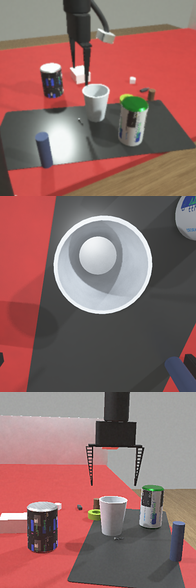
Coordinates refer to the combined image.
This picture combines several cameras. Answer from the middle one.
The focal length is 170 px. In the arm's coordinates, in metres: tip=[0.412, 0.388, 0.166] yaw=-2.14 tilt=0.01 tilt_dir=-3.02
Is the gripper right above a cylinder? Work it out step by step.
Cylinder: at (182, 375)
Where the gripper would land: (91, 288)
Gap right in the image ~ 0.130 m
Gap up in the image ~ -0.118 m
Image right, in the arm's axes = (cos(yaw), sin(yaw)) = (cos(-2.14), sin(-2.14)) = (-0.539, -0.842)
Image up, in the arm's axes = (-sin(yaw), cos(yaw)) = (0.842, -0.539)
Move = gap right * image right + gap up * image up = 0.130 * (-0.539, -0.842) + (-0.118) * (0.842, -0.539) = (-0.169, -0.046) m
Goal = tip + move = (0.412, 0.388) + (-0.169, -0.046) = (0.243, 0.342) m
Distance to move = sqrt((-0.169)**2 + (-0.046)**2) = 0.175 m
Lined up (within 0.02 m)? 0.175 >= 0.02, so no
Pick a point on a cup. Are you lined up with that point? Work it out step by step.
Cup: at (102, 264)
Where the gripper would land: (91, 288)
Gap right in the image ~ 0.015 m
Gap up in the image ~ 0.034 m
Image right, in the arm's axes = (cos(yaw), sin(yaw)) = (cos(-2.14), sin(-2.14)) = (-0.539, -0.842)
Image up, in the arm's axes = (-sin(yaw), cos(yaw)) = (0.842, -0.539)
Move = gap right * image right + gap up * image up = 0.015 * (-0.539, -0.842) + 0.034 * (0.842, -0.539) = (0.021, -0.031) m
Goal = tip + move = (0.412, 0.388) + (0.021, -0.031) = (0.433, 0.357) m
Distance to move = sqrt(0.021**2 + (-0.031)**2) = 0.037 m
Lined up (within 0.02 m)? 0.037 >= 0.02, so no
